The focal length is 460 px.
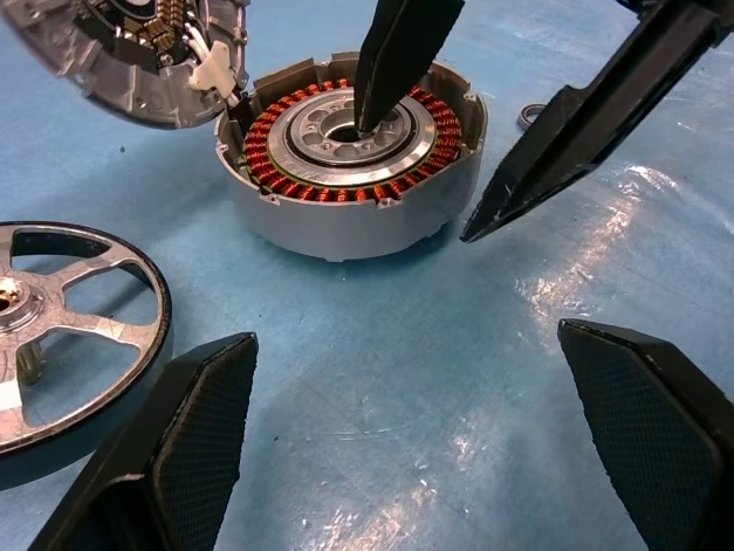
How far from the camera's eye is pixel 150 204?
0.602 ft

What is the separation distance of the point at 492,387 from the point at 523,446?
1.8 cm

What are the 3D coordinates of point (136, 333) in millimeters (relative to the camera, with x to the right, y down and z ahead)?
(-63, 16, 125)

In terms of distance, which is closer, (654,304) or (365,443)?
(365,443)

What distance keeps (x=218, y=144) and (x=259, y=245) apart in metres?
0.04

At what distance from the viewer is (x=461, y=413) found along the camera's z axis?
0.432 feet

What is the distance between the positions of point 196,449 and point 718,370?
15.4 centimetres

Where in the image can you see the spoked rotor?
(60, 335)

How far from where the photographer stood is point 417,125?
164 mm

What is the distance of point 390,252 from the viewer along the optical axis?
15.1 cm

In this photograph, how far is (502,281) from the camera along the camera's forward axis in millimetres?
160

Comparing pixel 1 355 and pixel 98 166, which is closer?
pixel 1 355

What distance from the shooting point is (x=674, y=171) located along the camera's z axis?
19.6 cm

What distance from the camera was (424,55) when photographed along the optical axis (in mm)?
151

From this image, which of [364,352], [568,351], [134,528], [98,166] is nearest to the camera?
[134,528]

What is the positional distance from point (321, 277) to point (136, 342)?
0.06 m

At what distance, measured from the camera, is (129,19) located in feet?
0.42

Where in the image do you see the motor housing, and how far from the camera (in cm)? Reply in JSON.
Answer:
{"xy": [347, 171], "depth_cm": 15.2}

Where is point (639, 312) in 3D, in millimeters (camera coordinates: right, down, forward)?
(92, 13, 153)
